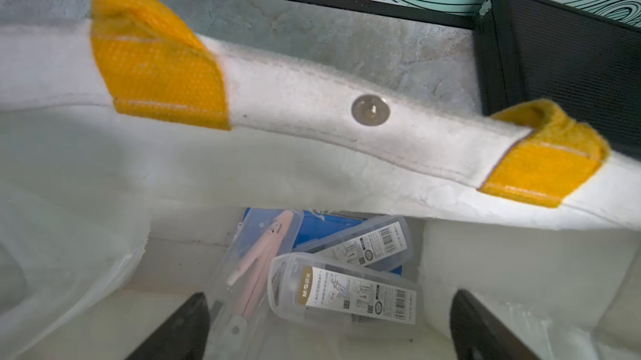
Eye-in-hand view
- the bag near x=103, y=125 sideways distance from gripper: left by 8.4cm
- forward fingertip travel left to the bag: 3.4cm
